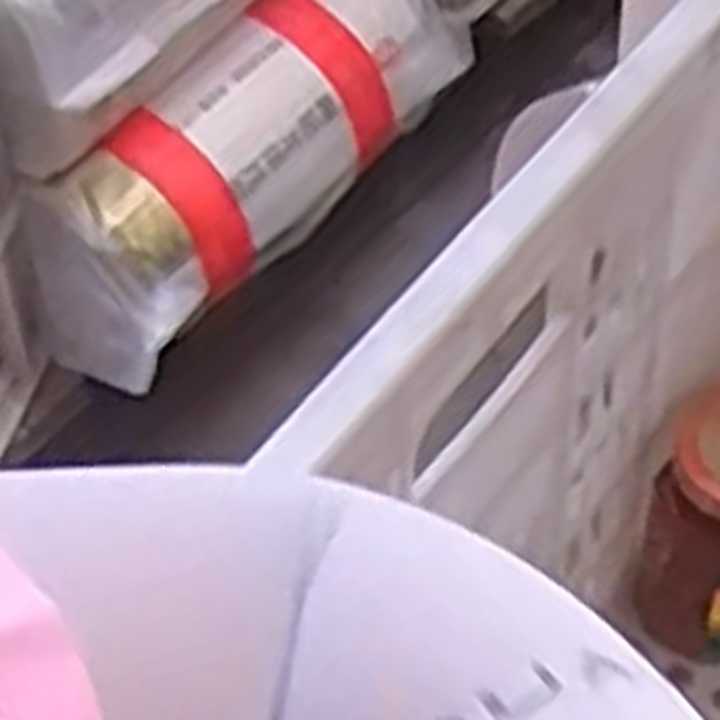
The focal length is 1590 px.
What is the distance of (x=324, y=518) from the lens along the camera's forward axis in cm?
24.4

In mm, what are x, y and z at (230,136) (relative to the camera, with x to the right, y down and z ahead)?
(-67, -115, 815)

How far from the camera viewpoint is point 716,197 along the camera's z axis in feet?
1.924

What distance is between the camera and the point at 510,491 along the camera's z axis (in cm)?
53.9

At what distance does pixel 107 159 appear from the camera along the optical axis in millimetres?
772

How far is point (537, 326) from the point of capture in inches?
20.11

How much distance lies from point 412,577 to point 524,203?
9.69 inches

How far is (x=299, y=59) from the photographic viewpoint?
0.839 meters

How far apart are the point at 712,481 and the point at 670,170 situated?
14.1cm

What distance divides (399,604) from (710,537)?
43.9 centimetres

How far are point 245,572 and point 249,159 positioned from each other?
598 millimetres

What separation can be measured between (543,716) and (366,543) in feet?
0.138

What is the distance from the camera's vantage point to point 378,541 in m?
0.241

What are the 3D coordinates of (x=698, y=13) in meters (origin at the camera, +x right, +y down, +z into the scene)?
(0.110, -0.113, 0.519)

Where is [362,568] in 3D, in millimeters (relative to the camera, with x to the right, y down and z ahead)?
(0, 31, 235)

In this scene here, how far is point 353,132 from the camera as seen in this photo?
2.806ft

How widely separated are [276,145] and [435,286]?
1.317 ft

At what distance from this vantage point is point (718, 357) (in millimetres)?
657
